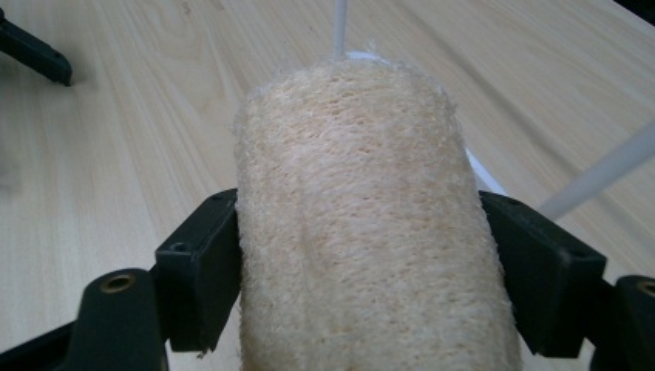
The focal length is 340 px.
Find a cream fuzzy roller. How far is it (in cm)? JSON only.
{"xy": [374, 294], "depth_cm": 6.1}
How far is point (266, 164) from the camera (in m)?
0.08
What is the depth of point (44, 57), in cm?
21.5
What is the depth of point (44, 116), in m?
0.23
